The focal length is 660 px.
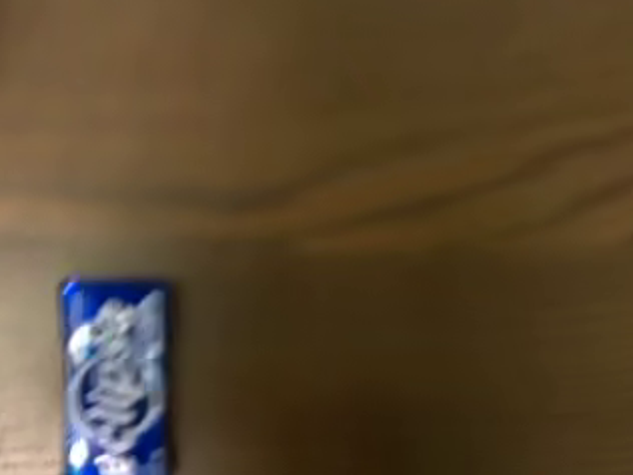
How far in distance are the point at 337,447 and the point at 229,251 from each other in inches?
3.42

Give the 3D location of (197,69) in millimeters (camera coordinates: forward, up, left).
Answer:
(258, 66, 47)

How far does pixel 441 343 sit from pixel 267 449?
0.267 feet

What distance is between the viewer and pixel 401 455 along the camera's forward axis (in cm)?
26.2

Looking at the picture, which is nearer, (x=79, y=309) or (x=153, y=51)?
(x=79, y=309)

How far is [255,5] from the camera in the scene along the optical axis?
0.268 metres

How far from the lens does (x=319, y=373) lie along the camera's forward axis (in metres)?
0.257

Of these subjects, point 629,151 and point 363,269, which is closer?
point 363,269

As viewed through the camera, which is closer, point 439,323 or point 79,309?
point 79,309

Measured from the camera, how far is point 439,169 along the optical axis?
28.0cm

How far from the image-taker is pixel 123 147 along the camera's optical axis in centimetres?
24.6

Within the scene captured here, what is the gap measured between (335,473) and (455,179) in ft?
0.418

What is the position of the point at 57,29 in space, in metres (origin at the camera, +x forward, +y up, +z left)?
(0.245, 0.081, 0.100)

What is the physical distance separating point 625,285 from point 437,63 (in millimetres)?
121

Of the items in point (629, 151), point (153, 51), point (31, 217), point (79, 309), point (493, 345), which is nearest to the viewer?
point (79, 309)

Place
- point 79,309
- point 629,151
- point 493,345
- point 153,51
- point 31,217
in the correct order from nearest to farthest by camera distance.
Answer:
point 79,309, point 31,217, point 153,51, point 493,345, point 629,151

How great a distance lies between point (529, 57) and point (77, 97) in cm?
18.8

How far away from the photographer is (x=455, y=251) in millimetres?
278

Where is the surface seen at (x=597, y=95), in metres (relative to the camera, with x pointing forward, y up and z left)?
(0.304, 0.059, -0.116)

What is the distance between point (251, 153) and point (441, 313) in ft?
0.326

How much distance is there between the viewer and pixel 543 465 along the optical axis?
0.277 meters

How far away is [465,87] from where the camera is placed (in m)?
0.288

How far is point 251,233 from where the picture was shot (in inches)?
10.07
